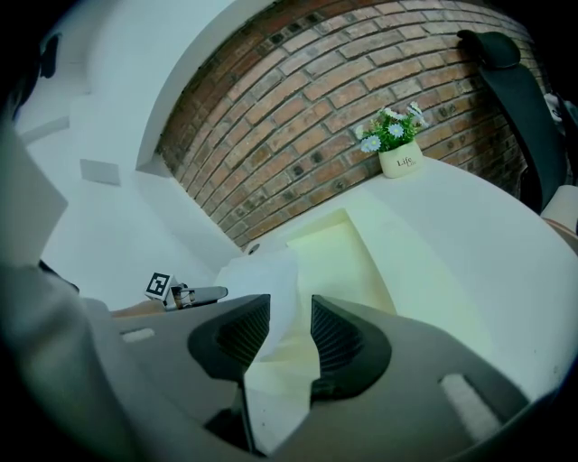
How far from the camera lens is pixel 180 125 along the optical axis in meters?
0.40

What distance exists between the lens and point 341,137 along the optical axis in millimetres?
355

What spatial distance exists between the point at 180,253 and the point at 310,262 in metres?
0.56

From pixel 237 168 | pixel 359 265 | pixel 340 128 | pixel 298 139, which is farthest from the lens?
pixel 237 168

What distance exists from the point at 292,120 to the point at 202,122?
13.71 inches

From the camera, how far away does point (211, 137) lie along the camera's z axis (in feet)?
1.38

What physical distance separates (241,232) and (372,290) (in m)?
0.61

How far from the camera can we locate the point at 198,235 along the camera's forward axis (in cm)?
57.9

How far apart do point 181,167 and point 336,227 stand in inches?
28.19

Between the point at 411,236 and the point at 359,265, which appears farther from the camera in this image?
the point at 359,265

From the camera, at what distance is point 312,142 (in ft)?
1.25

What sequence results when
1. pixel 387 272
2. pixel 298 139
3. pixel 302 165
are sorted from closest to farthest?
pixel 387 272 < pixel 298 139 < pixel 302 165

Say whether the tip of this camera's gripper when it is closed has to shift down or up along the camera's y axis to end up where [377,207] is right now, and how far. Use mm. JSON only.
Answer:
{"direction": "up", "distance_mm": 88}

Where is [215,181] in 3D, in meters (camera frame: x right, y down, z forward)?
(-0.322, -0.202, 0.525)

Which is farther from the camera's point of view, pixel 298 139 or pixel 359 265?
pixel 298 139

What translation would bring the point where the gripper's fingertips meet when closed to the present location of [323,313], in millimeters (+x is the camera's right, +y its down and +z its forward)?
(31, 8, -18)

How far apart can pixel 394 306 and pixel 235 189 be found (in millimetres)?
586

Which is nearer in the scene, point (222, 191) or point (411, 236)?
point (411, 236)

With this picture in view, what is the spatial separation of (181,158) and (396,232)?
2.559 ft

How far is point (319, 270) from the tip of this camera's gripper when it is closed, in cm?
16.6

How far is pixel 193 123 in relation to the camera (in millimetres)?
389

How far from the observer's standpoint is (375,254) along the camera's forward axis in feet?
0.44

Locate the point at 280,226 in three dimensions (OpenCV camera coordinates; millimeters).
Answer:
(-45, -13, 587)

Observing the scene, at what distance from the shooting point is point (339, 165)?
1.330 feet

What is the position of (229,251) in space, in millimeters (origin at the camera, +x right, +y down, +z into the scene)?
(-320, 118, 679)

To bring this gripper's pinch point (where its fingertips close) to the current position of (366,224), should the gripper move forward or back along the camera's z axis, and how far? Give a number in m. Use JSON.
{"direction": "forward", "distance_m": 0.074}

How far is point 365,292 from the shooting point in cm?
16.7
